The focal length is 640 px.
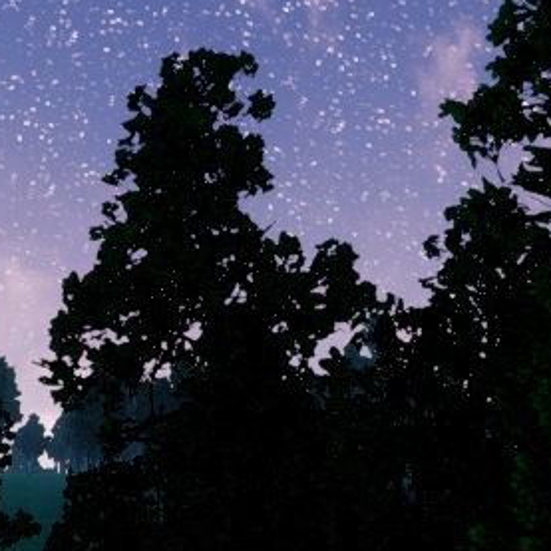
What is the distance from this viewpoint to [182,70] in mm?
46649

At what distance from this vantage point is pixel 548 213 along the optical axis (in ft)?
40.2

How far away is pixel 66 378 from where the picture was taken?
114 feet

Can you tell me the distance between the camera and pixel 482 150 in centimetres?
1281

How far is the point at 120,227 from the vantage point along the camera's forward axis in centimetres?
3149

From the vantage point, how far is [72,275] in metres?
33.7
